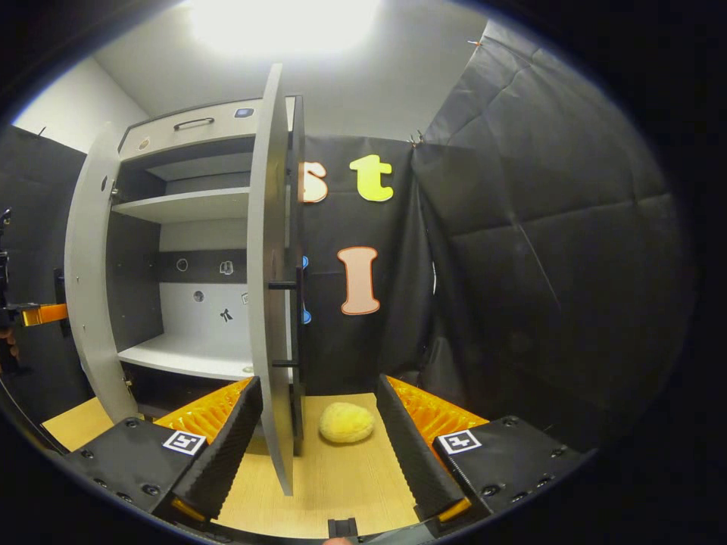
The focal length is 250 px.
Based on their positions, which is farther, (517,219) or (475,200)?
(475,200)

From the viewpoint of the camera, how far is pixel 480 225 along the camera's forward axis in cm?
14.0

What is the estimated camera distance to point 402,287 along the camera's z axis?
0.247 metres

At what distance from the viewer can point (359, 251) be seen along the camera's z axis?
24.5 cm

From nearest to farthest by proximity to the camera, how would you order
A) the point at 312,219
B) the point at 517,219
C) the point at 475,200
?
the point at 517,219 < the point at 475,200 < the point at 312,219

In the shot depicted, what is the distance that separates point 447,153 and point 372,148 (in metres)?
0.123

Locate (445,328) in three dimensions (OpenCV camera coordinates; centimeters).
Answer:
(7.9, 5.9, 21.5)

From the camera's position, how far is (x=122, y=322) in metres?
0.092

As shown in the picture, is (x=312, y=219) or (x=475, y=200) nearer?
(x=475, y=200)

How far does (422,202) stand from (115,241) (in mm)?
274

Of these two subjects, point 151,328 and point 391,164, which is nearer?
point 151,328

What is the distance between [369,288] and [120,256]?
0.717ft

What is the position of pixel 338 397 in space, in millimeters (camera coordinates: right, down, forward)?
(-19, 132, 198)

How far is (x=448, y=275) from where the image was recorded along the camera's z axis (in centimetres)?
20.0

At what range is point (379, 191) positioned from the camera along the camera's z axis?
25.4cm

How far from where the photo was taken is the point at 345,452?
0.381 feet

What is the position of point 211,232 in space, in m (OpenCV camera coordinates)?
(-0.110, -0.035, 0.151)

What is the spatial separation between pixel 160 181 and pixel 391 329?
266 mm

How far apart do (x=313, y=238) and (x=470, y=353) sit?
7.42 inches

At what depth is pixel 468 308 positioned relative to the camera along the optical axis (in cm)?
17.1

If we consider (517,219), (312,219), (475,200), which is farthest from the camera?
(312,219)

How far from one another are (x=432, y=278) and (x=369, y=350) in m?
0.105

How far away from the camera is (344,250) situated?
0.243 meters
